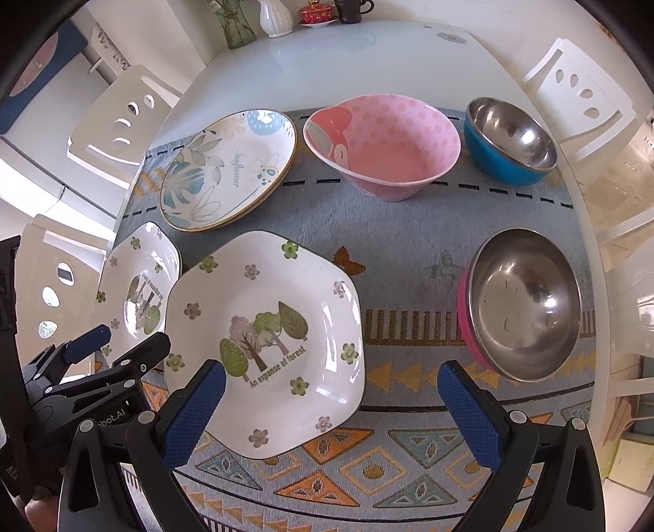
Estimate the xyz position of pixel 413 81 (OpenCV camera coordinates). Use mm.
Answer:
(139, -350, 298)

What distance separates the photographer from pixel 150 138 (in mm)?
456

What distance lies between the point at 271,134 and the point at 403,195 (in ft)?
0.654

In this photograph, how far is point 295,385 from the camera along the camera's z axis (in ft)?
0.682

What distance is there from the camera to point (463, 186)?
23.9cm

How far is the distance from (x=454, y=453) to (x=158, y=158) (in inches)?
23.80

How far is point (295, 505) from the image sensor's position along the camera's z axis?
18.5 cm

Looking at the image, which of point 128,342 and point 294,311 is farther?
point 128,342

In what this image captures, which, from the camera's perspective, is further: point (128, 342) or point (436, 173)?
point (128, 342)

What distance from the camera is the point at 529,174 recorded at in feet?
0.578

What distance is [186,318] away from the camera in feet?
0.712

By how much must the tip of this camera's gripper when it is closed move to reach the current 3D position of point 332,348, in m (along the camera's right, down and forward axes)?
(0.001, 0.013, 0.079)

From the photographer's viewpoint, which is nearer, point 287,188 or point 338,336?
point 338,336

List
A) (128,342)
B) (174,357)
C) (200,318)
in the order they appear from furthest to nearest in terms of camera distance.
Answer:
1. (128,342)
2. (200,318)
3. (174,357)

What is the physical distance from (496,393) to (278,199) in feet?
0.997

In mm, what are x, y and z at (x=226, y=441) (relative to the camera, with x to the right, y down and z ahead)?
(-89, 131, 176)

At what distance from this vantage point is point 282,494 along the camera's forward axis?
19.0 cm

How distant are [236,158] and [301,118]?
108 millimetres

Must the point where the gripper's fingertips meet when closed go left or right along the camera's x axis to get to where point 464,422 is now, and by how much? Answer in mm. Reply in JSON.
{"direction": "right", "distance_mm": 51}

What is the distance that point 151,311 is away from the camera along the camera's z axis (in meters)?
0.253

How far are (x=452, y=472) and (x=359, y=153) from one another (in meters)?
0.352

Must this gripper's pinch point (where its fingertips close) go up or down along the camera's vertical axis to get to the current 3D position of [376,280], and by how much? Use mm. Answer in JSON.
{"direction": "up", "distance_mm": 45}

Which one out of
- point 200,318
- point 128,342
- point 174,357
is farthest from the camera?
point 128,342

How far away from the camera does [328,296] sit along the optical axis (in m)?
0.210

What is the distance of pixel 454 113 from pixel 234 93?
0.400m

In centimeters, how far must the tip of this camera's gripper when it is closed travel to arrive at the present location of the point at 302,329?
9.4

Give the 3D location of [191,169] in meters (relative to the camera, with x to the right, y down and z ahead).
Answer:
(-0.202, -0.175, 0.296)
